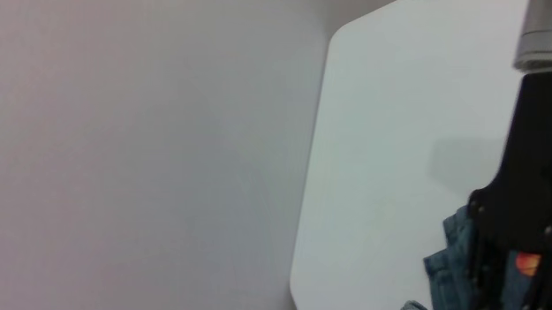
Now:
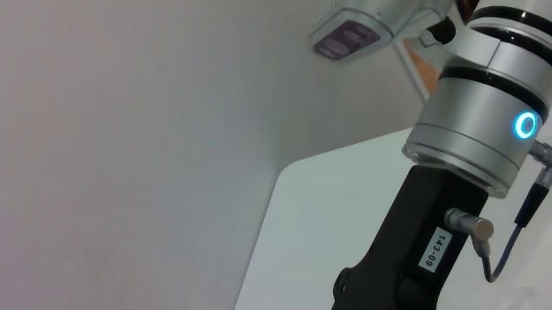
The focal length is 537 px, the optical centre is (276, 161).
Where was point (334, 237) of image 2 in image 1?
[391, 89]
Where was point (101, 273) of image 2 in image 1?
[199, 137]
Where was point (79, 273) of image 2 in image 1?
[183, 138]
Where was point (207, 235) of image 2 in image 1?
[277, 100]
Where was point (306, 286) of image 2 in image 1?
[371, 135]
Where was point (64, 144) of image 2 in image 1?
[148, 25]
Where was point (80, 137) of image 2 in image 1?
[159, 18]
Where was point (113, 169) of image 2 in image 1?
[191, 45]
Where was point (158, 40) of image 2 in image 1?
out of view
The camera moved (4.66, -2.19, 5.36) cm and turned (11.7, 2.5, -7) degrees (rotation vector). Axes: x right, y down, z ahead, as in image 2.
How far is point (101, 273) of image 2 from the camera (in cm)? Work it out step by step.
Match in image 1: (199, 137)
Lens distortion: small
Without the rotation = (199, 137) rotated by (-11.7, -2.5, 7) degrees = (171, 236)
Disparity in x = 171 - 101 = 70 px
Pixels from centre = 171 - 276 = -105 px
Depth = (focal length * move right - pixels from centre * move ahead) / disparity = (537 * 4.66 - (-105) * 5.36) / 70 = (2502.42 - (-562.8)) / 70 = 3065.22 / 70 = 43.8 cm
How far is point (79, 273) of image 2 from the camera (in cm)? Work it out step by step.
Match in image 1: (183, 138)
Lens distortion: small
Without the rotation = (183, 138) rotated by (-11.7, -2.5, 7) degrees = (154, 236)
Disparity in x = 154 - 79 = 75 px
Pixels from centre = 154 - 276 = -122 px
Depth = (focal length * move right - pixels from centre * move ahead) / disparity = (537 * 4.66 - (-122) * 5.36) / 75 = (2502.42 - (-653.92)) / 75 = 3156.34 / 75 = 42.1 cm
